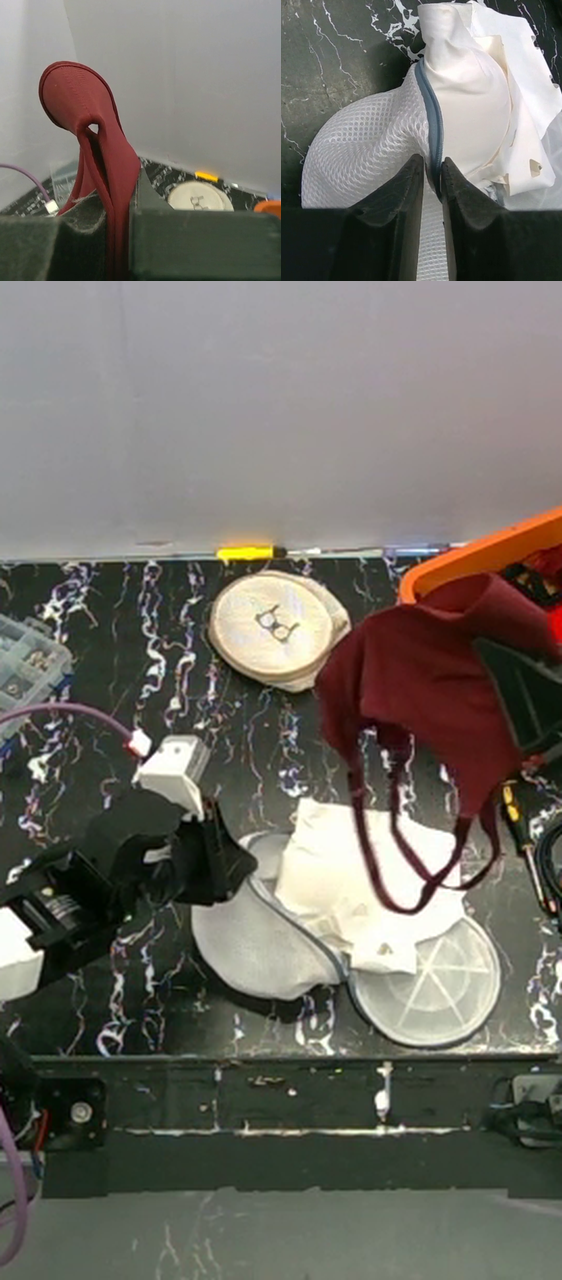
Distance from the fingertips to the white cloth located at (477, 86): eighty-one millimetres.
